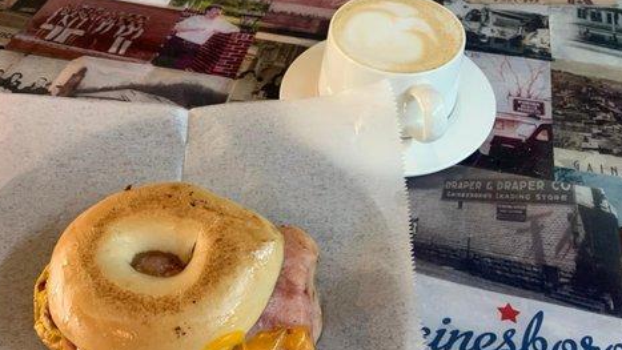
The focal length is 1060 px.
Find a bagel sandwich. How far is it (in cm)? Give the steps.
Location: (179, 297)
Edge pixels: (35, 289), (320, 308)
Size in the image = sqrt((320 - 35)**2 + (308 - 289)**2) = 286 px
True size ~ 13.7 cm
Depth = focal length * true size / size in the image = 1060 * 13.7 / 286 = 50.8 cm
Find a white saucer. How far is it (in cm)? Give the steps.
Location: (416, 152)
Edge pixels: (285, 77), (488, 133)
Size in the image = sqrt((488 - 285)**2 + (133 - 77)**2) = 211 px
True size ~ 12.9 cm
Depth = focal length * true size / size in the image = 1060 * 12.9 / 211 = 64.8 cm
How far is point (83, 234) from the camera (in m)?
0.517
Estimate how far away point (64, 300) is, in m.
0.504
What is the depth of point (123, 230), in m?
0.519
